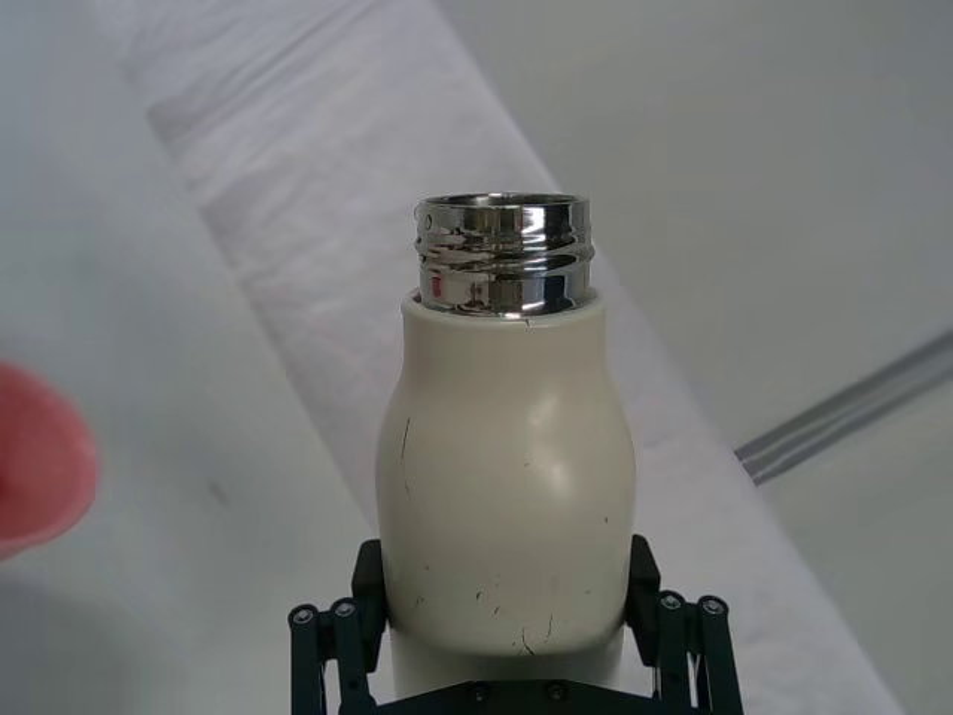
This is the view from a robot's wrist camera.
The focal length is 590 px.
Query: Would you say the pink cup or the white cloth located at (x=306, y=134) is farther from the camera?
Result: the white cloth
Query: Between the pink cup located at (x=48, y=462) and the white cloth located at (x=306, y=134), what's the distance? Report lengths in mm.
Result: 508 millimeters
